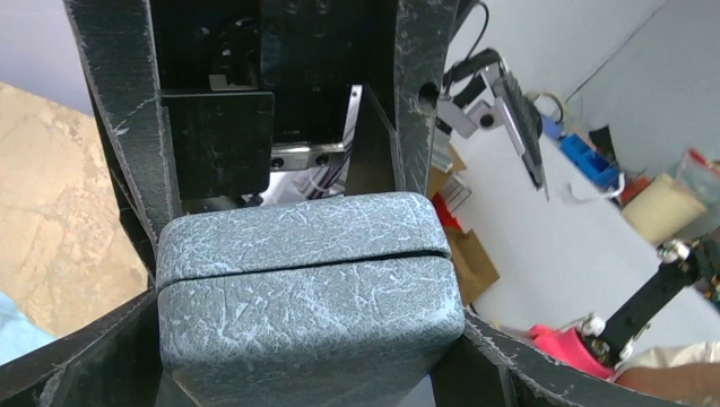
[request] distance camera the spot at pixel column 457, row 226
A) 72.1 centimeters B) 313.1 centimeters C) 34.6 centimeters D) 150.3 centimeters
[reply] B)
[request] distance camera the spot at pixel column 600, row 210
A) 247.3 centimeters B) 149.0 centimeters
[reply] A)
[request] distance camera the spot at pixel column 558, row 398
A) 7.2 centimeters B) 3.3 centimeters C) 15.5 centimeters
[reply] A)
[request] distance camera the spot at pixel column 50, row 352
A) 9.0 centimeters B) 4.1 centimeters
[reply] A)
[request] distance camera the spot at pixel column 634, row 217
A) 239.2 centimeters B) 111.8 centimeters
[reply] A)
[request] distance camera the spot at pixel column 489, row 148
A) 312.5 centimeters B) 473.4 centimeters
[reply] A)
